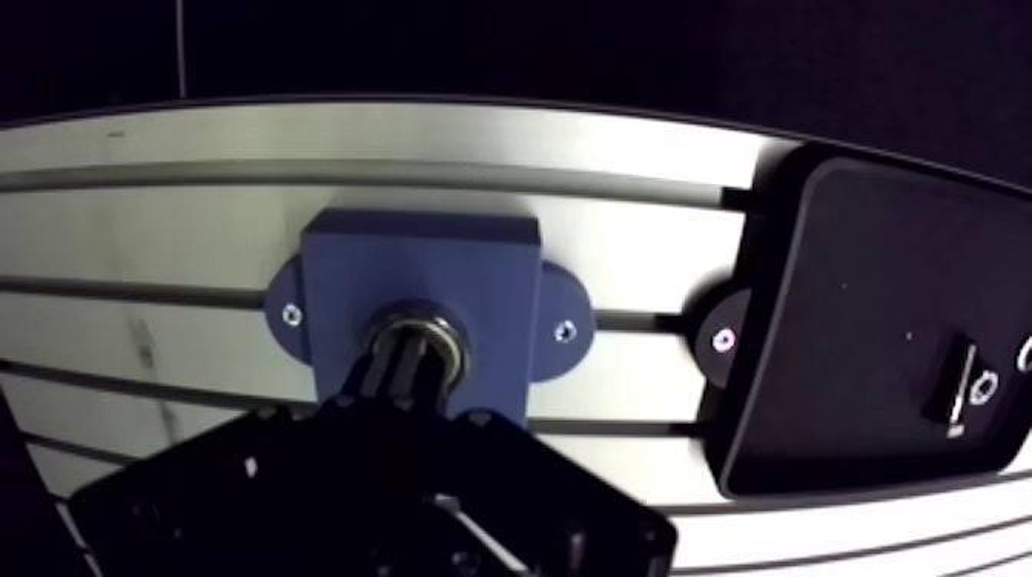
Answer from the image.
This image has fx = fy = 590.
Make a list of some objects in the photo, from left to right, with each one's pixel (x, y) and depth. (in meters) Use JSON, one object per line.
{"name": "blue mounting block", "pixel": [521, 318], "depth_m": 0.184}
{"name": "black tray", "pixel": [886, 324], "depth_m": 0.211}
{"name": "metal pin", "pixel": [955, 428], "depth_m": 0.215}
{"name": "metal nut", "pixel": [986, 385], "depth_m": 0.214}

